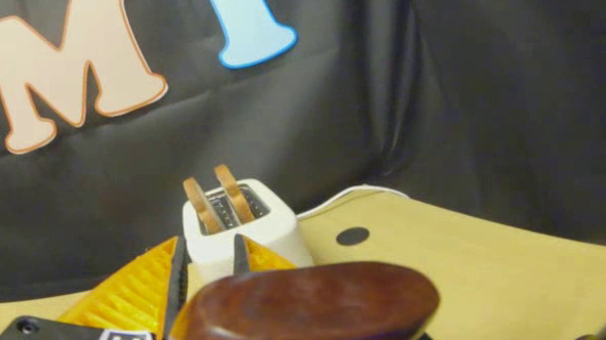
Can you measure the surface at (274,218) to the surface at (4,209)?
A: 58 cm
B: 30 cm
A
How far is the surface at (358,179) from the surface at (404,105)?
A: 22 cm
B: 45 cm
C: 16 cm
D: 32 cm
A
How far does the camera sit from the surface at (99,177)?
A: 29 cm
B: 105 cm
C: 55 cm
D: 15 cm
C
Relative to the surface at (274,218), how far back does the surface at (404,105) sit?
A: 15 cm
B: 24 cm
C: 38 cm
C
